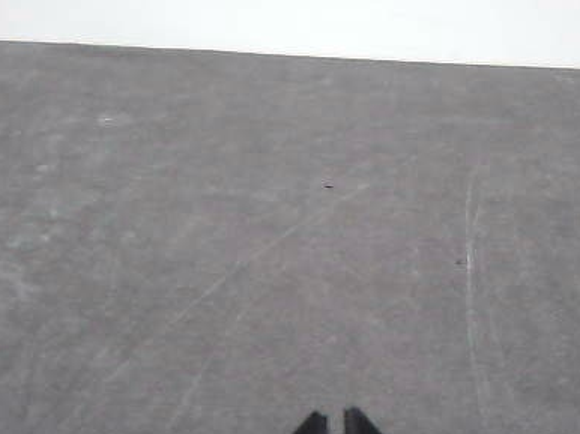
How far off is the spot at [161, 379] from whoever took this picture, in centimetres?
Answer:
29.0 cm
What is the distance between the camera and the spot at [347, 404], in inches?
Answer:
11.0 in
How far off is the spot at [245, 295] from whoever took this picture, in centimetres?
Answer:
34.5 cm
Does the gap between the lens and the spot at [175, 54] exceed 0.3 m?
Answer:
yes
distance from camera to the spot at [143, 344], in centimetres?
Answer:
31.0 cm
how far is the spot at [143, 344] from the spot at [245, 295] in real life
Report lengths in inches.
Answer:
2.3 in
